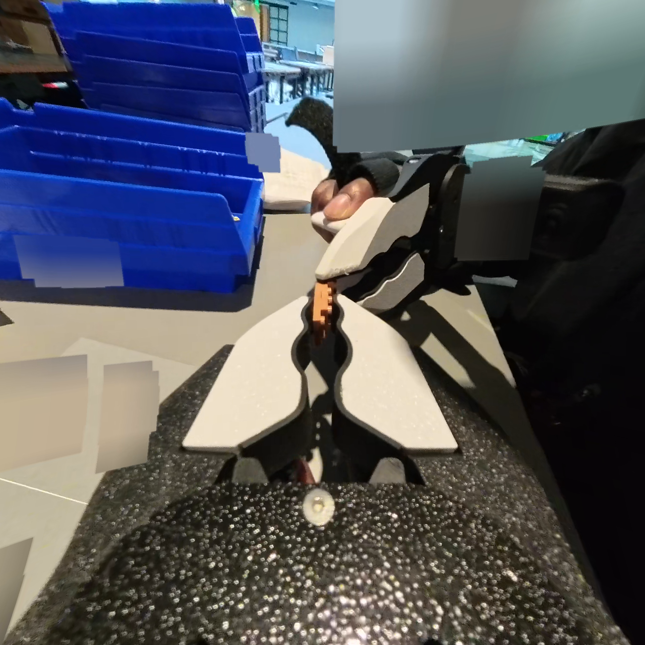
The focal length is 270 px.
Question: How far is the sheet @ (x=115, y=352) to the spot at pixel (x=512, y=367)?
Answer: 35.6 centimetres

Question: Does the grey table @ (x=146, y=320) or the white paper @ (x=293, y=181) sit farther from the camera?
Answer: the white paper

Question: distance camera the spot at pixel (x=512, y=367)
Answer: 27.1 centimetres

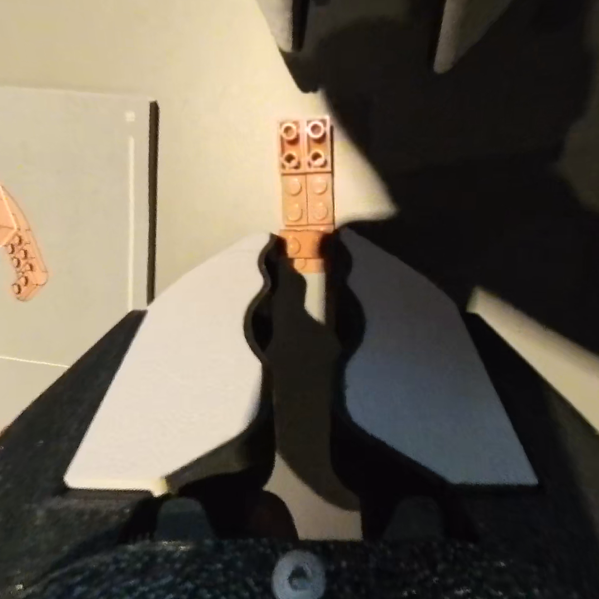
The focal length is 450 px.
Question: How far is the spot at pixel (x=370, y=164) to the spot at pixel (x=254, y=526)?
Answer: 13.4 centimetres

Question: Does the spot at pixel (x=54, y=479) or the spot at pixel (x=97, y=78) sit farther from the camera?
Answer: the spot at pixel (x=97, y=78)

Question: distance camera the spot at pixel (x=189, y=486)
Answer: 6.6 centimetres

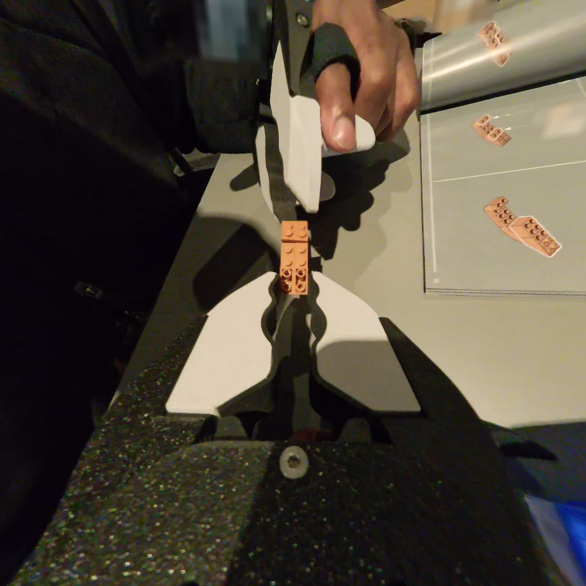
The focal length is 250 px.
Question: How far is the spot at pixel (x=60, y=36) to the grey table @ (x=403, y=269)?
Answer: 31.9 centimetres

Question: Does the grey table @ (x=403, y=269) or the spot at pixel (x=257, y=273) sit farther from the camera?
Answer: the spot at pixel (x=257, y=273)

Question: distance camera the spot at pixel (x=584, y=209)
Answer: 14.5 centimetres

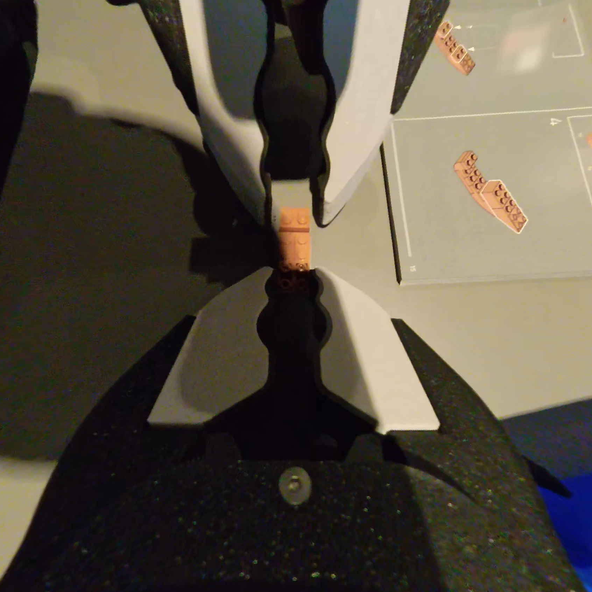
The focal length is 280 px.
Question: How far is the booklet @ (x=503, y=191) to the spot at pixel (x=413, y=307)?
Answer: 8.1 centimetres

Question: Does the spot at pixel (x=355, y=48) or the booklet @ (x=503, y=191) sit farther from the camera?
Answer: the booklet @ (x=503, y=191)

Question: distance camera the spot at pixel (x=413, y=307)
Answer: 14.4 centimetres

